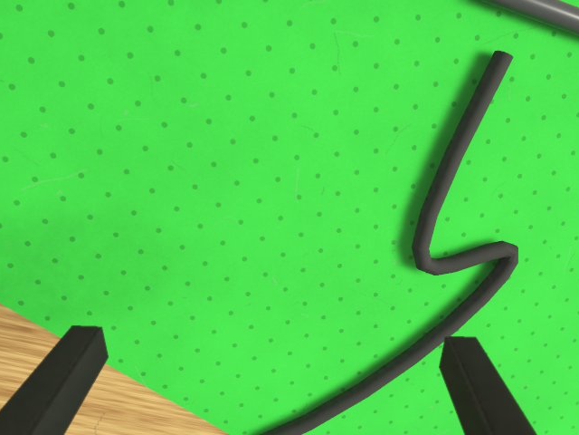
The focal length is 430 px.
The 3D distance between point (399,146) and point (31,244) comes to 13 cm.
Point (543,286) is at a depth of 19 cm.
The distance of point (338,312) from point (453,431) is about 9 cm.
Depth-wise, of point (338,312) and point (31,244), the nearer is point (31,244).
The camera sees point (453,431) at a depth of 20 cm.
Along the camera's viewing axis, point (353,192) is 16 cm out.
